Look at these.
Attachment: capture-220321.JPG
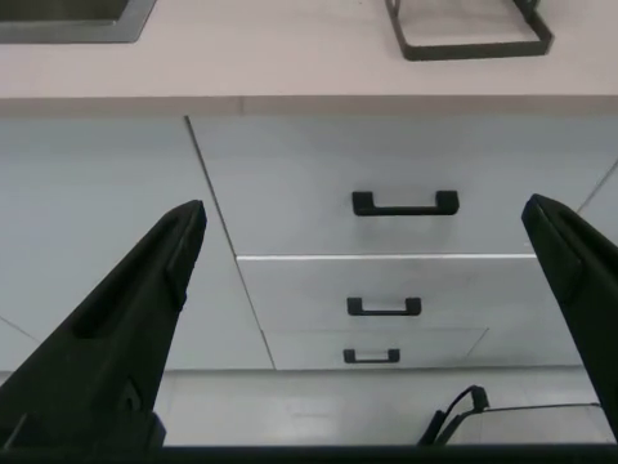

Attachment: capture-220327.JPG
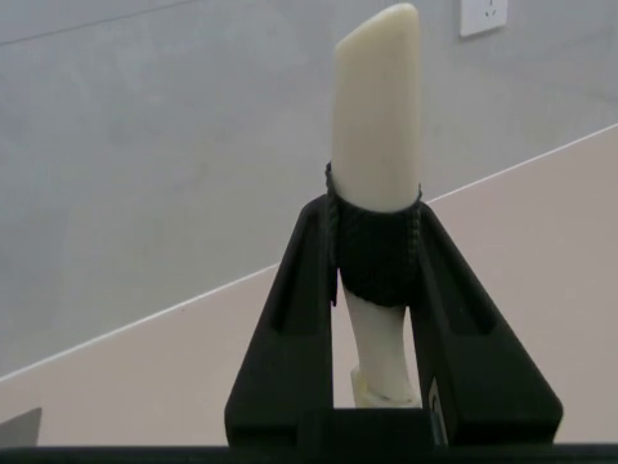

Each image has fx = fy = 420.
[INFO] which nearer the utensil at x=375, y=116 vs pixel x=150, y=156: The utensil at x=375, y=116.
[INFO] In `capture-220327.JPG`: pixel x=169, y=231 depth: 0.609 m.
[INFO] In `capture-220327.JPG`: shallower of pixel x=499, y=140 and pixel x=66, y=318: Pixel x=66, y=318.
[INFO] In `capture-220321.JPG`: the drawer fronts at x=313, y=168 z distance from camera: 0.346 m.
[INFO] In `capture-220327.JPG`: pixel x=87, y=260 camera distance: 0.586 m.
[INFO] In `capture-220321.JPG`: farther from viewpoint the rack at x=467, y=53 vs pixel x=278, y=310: Pixel x=278, y=310.
